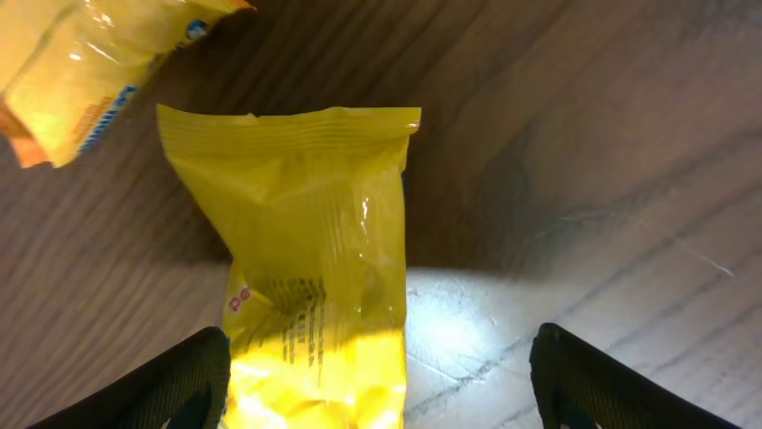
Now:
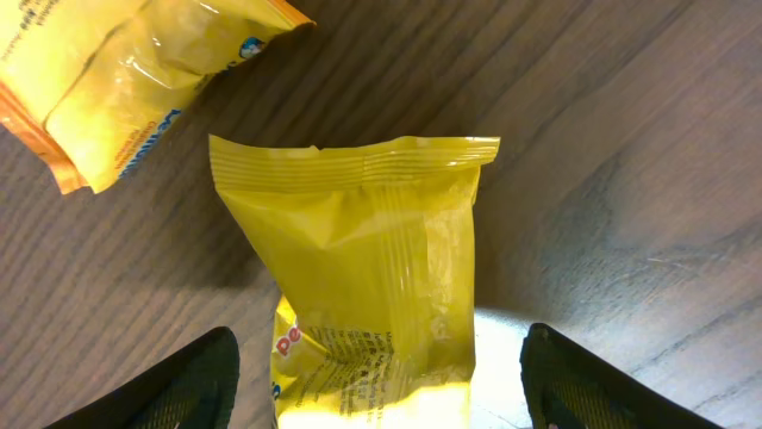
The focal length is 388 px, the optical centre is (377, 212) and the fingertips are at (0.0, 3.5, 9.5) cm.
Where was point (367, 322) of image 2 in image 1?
[302, 270]
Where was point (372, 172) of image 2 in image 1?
[306, 139]
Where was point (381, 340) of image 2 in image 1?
[315, 285]
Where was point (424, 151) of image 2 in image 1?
[353, 121]
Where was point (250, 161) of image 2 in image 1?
[195, 128]
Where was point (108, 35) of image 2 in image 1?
[61, 13]
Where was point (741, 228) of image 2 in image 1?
[634, 188]
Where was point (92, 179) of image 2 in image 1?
[51, 153]
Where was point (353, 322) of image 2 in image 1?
[290, 271]
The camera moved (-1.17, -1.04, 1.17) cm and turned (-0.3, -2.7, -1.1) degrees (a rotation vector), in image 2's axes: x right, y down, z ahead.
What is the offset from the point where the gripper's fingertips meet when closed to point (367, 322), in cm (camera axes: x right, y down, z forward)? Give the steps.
Same point in image 1: (302, 270)
Lens distortion: small
Corrected for the turn = (302, 270) rotated by (0.3, 2.7, 1.1) degrees = (320, 266)
Parallax in y = 266 - 322 = -56 px
Pixels from centre = 266 - 212 = 54 px
Depth = (focal length · move down - pixels from centre · move ahead) / parallax = (388 · (-1.04) - 54 · 1.17) / (-56) = (-403.52 - 63.18) / (-56) = -466.7 / (-56) = 8.3 cm
Right of the camera = (x - centre x) · depth / focal length = (367 - 377) · 8.3 / 388 = -0.2 cm
Down from the camera = (y - centre y) · depth / focal length = (322 - 212) · 8.3 / 388 = 2.4 cm
Offset = (right, down, depth) - fingertips = (-0.2, 2.4, 8.3) - (0.0, 3.5, 9.5) = (-0.2, -1.1, -1.2) cm
Would the fingertips close on that exact spot? maybe
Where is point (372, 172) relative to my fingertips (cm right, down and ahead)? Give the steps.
Same point in image 1: (306, 139)
Lens distortion: small
Corrected for the turn = (306, 139) rotated by (0.3, 2.7, 1.1) degrees = (326, 136)
Parallax in x = 326 - 372 = -46 px
Pixels from centre = 326 - 377 = -51 px
Depth = (focal length · move right - pixels from centre · move ahead) / parallax = (388 · (-1.17) - (-51) · 1.17) / (-46) = (-453.96 - (-59.67)) / (-46) = -394.29 / (-46) = 8.6 cm
Right of the camera = (x - centre x) · depth / focal length = (372 - 377) · 8.6 / 388 = -0.1 cm
Down from the camera = (y - centre y) · depth / focal length = (172 - 212) · 8.6 / 388 = -0.9 cm
Offset = (right, down, depth) - fingertips = (-0.1, -0.9, 8.6) - (0.0, 3.5, 9.5) = (-0.1, -4.4, -0.9) cm
Would the fingertips close on that exact spot? no
